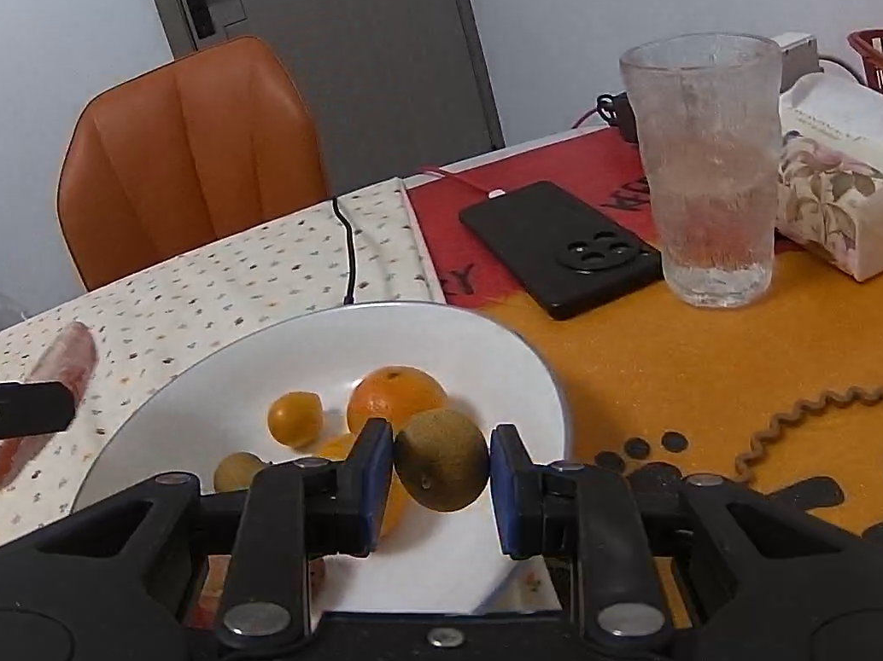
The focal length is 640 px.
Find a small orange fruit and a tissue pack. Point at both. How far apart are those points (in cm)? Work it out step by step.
Small orange fruit: pixel (295, 419), depth ≈ 27.3 cm
Tissue pack: pixel (855, 182), depth ≈ 27.2 cm
Gap in the image plane ≈ 29.5 cm
Depth gap = 27.3 - 27.2 = 0.1 cm
Straight-line distance = sqrt(gap in the image plane^2 + depth gap^2) = sqrt(29.5^2 + 0.1^2) = 29.5 cm
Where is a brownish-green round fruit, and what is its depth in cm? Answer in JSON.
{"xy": [441, 460], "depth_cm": 12.5}
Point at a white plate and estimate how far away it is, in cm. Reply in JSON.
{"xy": [488, 353], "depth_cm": 26.2}
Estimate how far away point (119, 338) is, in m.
0.45
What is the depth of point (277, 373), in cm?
30.5
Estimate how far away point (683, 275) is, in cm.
30.8
